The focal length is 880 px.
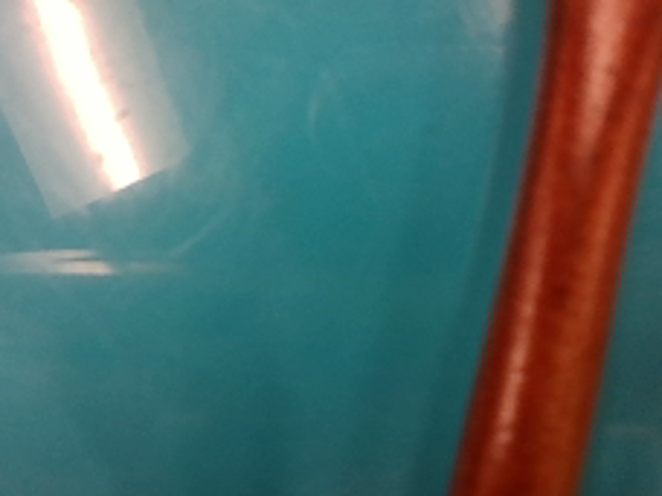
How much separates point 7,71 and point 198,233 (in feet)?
0.09

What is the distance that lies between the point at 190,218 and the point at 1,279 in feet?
0.07

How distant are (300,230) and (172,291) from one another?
0.02 metres

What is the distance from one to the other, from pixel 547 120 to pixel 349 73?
0.02 metres

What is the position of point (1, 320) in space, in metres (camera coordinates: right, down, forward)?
(-0.036, 0.008, 0.098)

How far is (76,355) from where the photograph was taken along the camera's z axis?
0.325 ft

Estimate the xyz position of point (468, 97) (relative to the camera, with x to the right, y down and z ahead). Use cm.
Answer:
(1.5, -1.6, 9.4)

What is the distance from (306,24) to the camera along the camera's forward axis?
9.3 centimetres

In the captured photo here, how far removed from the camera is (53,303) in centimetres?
9.8

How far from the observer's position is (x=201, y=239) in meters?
0.10

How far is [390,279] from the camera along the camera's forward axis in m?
0.10

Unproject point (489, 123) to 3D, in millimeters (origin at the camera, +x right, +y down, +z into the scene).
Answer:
(17, -13, 95)

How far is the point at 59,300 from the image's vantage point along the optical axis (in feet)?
0.32

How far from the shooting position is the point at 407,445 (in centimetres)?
10.1

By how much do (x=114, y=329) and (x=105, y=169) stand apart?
0.058 ft

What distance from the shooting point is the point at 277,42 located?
0.306ft

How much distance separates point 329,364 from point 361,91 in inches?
1.19

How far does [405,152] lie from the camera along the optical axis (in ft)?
0.31
